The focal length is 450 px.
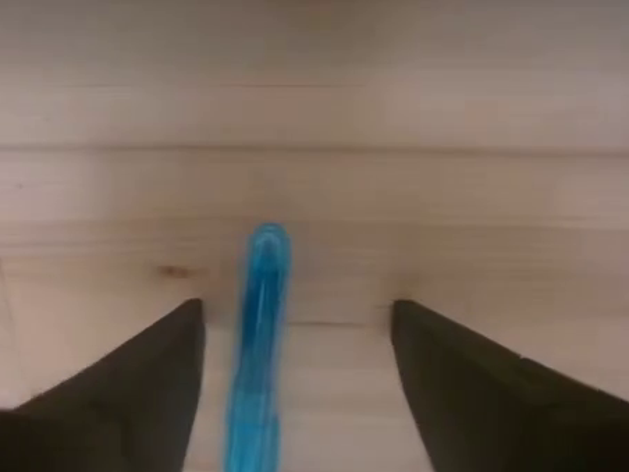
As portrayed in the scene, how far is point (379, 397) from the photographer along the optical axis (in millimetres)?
113

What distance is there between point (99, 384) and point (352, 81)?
0.220 ft

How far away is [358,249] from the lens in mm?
98

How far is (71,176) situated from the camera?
8.9cm

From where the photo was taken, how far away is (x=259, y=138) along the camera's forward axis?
0.088m

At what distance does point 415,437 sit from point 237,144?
8.6cm

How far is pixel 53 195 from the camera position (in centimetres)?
9.1

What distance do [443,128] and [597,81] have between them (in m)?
0.027

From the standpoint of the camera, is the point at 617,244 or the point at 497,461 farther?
the point at 617,244

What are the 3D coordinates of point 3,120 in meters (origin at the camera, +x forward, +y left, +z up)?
(0.084, 0.063, 0.024)

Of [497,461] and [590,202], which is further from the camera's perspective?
[590,202]

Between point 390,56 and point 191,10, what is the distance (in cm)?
3.7

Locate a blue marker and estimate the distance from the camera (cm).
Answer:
[262,339], 10.5 cm

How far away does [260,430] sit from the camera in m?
0.114

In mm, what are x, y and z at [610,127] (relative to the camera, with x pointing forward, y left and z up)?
(91, -55, 20)

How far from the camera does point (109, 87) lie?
0.083 m

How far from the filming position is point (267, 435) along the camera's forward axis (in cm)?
11.5

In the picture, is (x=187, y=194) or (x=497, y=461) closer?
(x=497, y=461)
